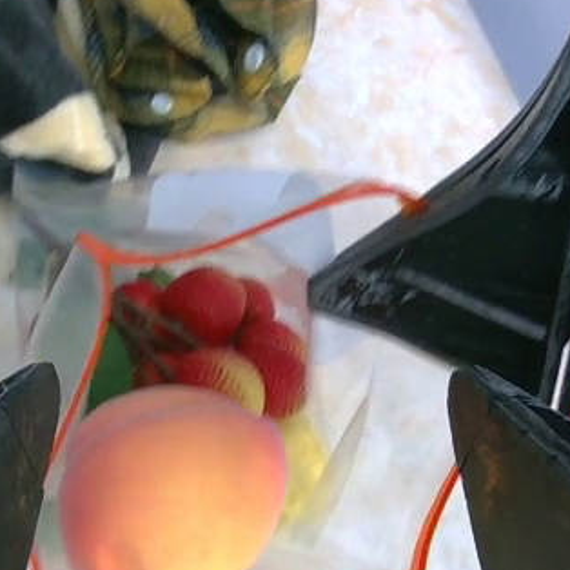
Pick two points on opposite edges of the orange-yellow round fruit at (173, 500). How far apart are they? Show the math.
Physical span ≈ 7.2 cm
Edges: (68, 468), (272, 532)
Span in the image = √((272 - 68)² + (532 - 468)²) = 214 px
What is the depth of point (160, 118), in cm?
41.9
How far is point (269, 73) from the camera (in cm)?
34.8
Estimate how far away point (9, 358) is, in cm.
38.9
